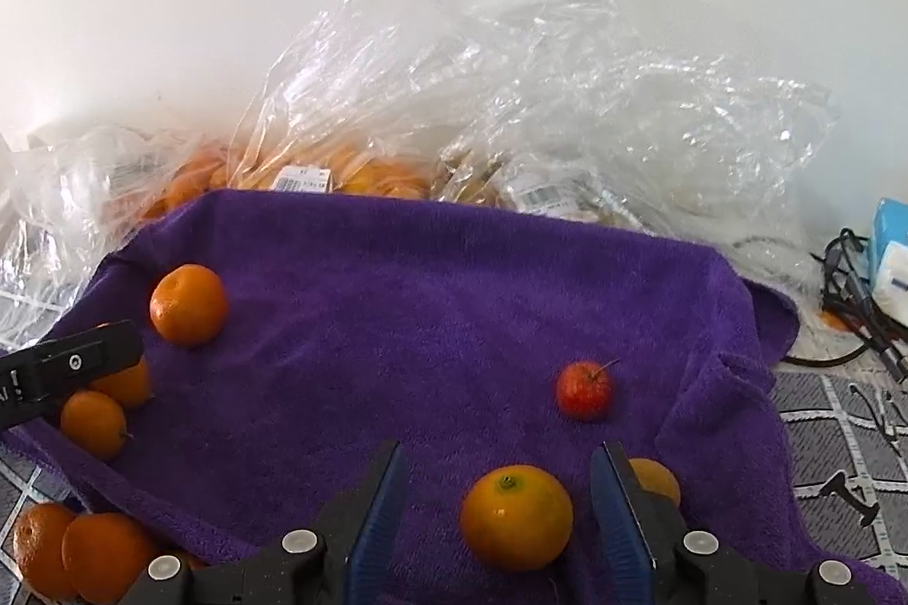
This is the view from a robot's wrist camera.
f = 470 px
The real-world distance between the purple towel located at (415, 310) and the small red fruit located at (583, 389) is approximately 3.9 inches.
A grasp on the orange requires a jaw opening of about 1.3 inches.
The small red fruit is approximately 0.9 inches in width.
The orange is at a depth of 4.8 inches.
Along the camera's viewing axis, the small red fruit is 6.9 inches out.
